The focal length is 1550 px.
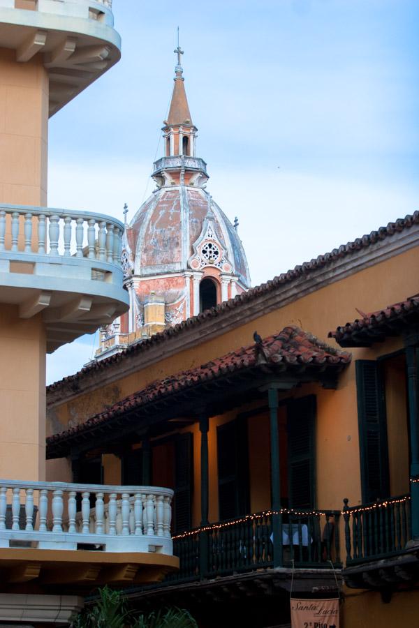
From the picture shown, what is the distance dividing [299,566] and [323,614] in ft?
2.20

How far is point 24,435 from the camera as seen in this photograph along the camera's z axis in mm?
18250

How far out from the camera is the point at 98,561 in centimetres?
1708

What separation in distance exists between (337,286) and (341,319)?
19.9 inches

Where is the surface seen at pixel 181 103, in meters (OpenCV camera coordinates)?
(-1.26, -9.62, 70.88)

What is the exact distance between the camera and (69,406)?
30750 mm

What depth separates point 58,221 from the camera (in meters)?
18.0

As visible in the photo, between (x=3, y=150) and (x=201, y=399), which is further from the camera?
(x=201, y=399)

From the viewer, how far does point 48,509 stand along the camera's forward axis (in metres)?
18.6

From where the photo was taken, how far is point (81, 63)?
19.3 m

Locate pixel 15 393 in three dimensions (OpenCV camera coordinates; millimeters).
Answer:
(-2300, 945, 18344)

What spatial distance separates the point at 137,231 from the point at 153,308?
4.28 m

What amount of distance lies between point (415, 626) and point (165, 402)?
18.9 ft

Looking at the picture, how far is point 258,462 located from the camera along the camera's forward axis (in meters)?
23.3

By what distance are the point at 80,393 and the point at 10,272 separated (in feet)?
41.3

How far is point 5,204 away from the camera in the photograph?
17859mm

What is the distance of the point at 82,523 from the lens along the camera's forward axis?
56.8 ft

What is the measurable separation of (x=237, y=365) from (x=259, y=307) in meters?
2.96

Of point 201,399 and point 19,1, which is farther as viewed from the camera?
point 201,399

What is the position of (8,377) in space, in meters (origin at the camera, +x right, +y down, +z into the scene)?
(-2.38, 0.75, 18.36)

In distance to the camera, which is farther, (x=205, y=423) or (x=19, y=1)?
(x=205, y=423)
